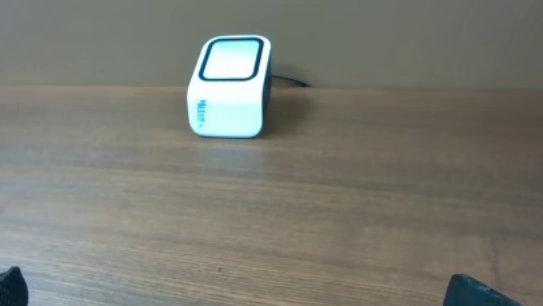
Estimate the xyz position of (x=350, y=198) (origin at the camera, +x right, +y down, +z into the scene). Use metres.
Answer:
(0.072, 0.042, 0.410)

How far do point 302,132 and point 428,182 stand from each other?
15.9cm

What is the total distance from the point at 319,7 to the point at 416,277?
37.9 cm

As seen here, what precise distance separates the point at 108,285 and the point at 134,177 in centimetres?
15.3

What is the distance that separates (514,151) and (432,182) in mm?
105

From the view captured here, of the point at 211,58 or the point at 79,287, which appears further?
the point at 211,58

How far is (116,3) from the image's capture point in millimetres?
623

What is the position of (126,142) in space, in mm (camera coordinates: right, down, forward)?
(-183, -13, 531)

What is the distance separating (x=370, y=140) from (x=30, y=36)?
22.52 inches

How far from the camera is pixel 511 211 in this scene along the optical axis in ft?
1.25

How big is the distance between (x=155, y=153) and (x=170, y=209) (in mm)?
117

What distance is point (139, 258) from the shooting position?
1.155ft

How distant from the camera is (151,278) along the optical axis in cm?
33.3

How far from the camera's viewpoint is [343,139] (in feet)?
1.65

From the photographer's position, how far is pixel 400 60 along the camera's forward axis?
0.60 metres

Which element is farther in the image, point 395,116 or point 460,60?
point 460,60

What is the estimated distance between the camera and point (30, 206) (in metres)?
0.42

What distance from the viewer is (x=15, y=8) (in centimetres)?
65.7

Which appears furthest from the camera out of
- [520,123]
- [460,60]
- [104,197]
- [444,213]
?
[460,60]

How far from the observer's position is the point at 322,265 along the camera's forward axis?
1.115 feet

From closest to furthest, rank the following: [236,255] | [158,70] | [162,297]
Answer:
[162,297] < [236,255] < [158,70]

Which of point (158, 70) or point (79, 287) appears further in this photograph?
point (158, 70)

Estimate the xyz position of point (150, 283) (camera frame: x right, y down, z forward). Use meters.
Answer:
(-0.094, 0.100, 0.329)
